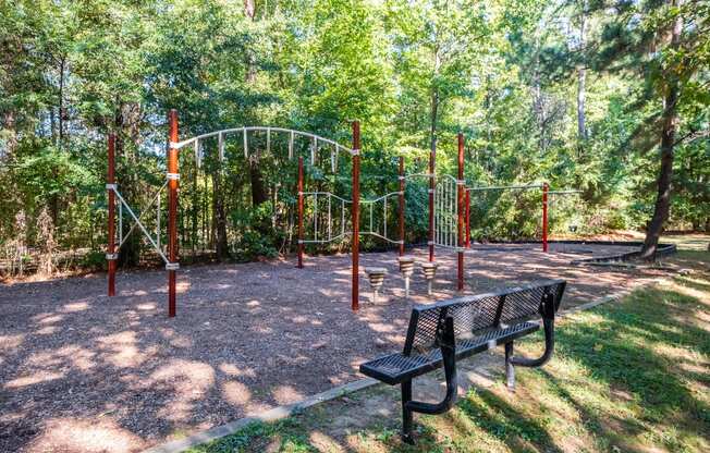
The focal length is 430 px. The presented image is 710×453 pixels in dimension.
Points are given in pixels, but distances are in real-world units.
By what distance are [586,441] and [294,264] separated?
8.06 m

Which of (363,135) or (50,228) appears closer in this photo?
(50,228)

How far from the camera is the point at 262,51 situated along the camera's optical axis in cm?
1056

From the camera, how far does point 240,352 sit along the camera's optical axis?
377 centimetres

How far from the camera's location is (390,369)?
92.5 inches

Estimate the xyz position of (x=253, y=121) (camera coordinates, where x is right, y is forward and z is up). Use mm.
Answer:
(-2323, 9727, 2398)

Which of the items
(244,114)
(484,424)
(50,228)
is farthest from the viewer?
(244,114)

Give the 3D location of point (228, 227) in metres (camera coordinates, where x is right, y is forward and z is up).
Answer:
(-3.02, 10.16, -0.01)

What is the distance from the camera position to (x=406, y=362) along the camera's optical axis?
2.48m

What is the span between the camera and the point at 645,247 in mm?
9422

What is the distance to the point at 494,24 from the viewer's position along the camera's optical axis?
1686 cm

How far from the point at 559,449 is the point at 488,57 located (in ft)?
56.4

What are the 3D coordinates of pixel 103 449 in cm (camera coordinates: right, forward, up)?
(-132, 224, -117)

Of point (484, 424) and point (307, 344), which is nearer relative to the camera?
point (484, 424)

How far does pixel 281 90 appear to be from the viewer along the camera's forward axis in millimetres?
13242

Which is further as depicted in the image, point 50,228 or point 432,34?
point 432,34

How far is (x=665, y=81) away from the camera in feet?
16.0

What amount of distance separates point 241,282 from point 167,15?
5922mm

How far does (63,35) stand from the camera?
761 cm

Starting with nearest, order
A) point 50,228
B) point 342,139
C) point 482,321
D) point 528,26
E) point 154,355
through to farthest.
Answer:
point 482,321 → point 154,355 → point 50,228 → point 342,139 → point 528,26

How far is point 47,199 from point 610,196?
1864 cm

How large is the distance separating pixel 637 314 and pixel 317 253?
325 inches

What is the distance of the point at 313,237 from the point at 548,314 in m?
9.23
